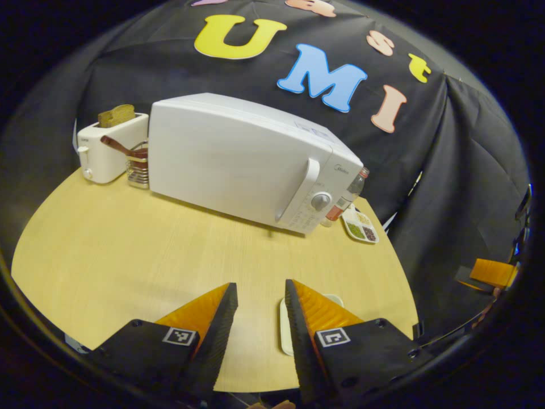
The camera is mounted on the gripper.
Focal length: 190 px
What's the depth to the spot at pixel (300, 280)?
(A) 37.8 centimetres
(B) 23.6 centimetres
A
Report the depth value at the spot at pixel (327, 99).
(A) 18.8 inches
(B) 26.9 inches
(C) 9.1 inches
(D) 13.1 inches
B
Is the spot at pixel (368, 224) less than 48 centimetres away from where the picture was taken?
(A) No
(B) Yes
A
